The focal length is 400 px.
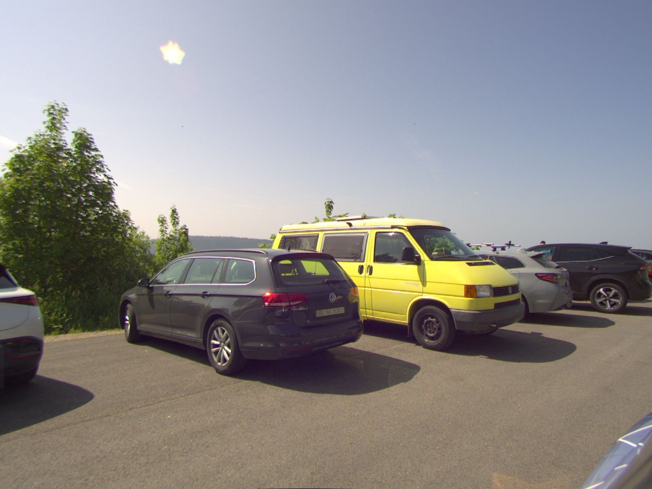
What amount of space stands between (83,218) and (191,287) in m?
6.42

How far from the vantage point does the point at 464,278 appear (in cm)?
576

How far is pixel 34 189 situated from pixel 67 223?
102cm

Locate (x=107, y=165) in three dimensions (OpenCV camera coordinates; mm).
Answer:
(-5997, -2082, 10794)

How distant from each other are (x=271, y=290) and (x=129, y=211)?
9741 millimetres

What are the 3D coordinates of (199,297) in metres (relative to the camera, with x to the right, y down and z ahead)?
(-1.63, 0.66, 5.17)

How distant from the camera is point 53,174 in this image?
9715 millimetres

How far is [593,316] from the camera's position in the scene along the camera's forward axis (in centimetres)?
896

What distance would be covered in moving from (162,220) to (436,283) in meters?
11.3

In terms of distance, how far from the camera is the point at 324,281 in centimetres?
478

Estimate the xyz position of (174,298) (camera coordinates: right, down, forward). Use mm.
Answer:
(-2117, 723, 5570)

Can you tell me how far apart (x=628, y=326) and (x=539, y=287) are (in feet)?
5.39

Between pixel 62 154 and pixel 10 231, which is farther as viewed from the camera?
pixel 62 154

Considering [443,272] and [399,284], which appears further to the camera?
[399,284]

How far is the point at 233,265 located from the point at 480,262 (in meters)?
3.77

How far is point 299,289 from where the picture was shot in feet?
14.8

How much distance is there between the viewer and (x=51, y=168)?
10.0 metres

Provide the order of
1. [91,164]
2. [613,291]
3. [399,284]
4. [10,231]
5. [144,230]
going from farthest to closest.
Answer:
[144,230] > [91,164] > [613,291] > [10,231] > [399,284]

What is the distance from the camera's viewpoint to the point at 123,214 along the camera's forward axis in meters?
11.2

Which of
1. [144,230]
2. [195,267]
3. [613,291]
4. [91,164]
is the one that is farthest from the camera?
[144,230]

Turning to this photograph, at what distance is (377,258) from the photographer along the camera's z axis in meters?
7.03

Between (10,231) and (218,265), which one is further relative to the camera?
(10,231)

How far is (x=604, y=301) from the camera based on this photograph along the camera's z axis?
9.75 metres
